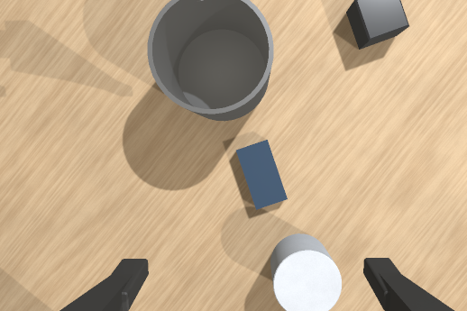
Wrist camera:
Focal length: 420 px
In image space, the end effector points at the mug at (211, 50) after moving up.
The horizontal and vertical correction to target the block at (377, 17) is 9.2 cm to the right and 11.8 cm up.
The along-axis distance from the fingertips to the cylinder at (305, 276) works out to 12.8 cm.
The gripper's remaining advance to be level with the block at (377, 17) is 17.7 cm.
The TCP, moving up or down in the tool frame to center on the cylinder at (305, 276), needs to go 6.7 cm down.
